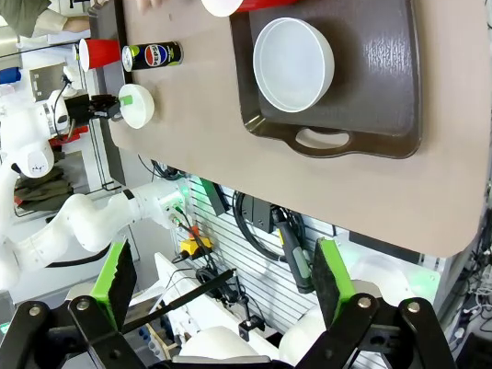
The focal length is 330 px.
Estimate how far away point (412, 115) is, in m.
0.322
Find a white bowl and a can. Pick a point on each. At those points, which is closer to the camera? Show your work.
White bowl: at (292, 53), depth ≈ 41.8 cm
Can: at (142, 56), depth ≈ 61.3 cm
Depths: 41.8 < 61.3
Closer to the camera: white bowl
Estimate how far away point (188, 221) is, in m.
1.122
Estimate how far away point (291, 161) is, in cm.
49.6
